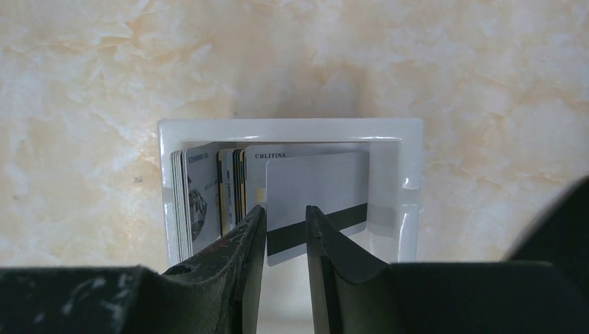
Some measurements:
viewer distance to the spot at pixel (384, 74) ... 20.3 centimetres
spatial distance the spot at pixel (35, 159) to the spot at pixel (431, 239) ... 30.3 centimetres
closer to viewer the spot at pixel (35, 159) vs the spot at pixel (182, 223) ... the spot at pixel (182, 223)
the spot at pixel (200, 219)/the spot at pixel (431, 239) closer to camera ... the spot at pixel (200, 219)
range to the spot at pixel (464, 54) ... 19.8 centimetres
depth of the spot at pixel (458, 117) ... 20.4 centimetres
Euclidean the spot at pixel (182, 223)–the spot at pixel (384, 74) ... 15.7 centimetres
